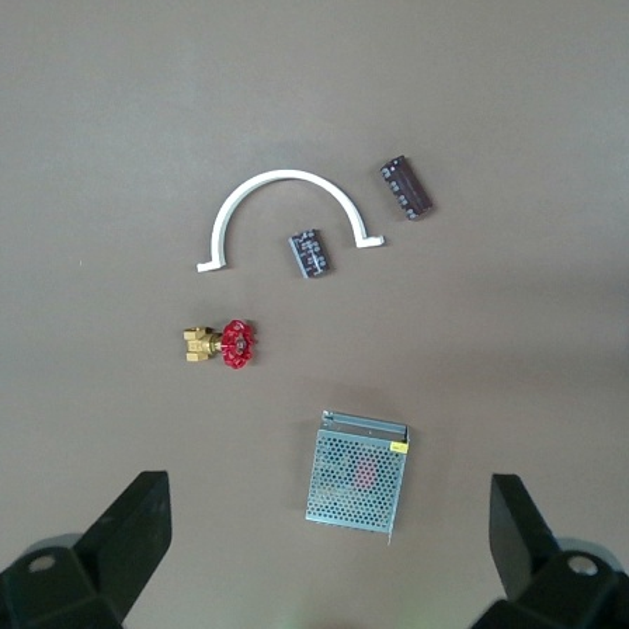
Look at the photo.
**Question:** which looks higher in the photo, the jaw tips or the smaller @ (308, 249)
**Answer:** The smaller @ (308, 249).

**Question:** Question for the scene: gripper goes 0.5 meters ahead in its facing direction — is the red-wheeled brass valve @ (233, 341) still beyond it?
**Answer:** No.

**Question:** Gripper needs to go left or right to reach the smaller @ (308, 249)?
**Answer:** left

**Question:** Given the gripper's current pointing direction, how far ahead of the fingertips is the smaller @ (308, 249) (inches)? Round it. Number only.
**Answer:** 16

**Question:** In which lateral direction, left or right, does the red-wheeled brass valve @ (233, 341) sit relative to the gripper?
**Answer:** left

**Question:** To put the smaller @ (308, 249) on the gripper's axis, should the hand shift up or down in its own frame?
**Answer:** up

